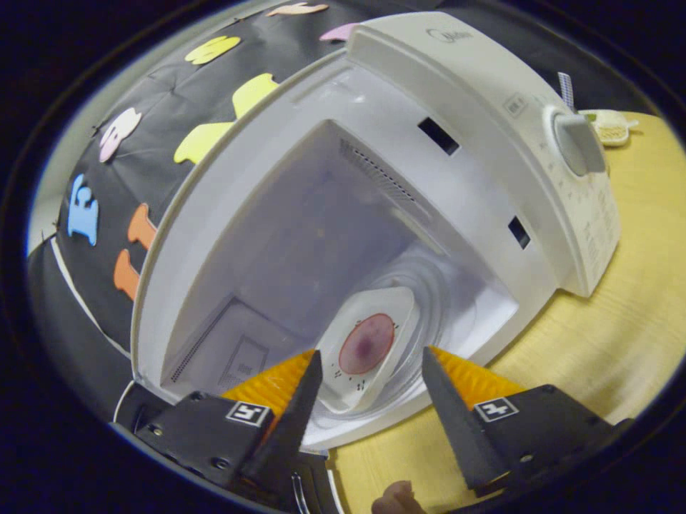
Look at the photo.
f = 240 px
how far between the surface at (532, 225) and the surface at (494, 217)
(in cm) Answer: Roughly 3.4 centimeters.
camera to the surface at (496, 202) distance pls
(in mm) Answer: Roughly 98 millimeters.
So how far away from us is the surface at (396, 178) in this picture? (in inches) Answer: Roughly 4.1 inches.
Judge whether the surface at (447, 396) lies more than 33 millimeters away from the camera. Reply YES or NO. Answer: YES.
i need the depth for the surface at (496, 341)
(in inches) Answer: Roughly 5.1 inches.
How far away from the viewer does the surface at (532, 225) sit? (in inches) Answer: Roughly 4.0 inches.
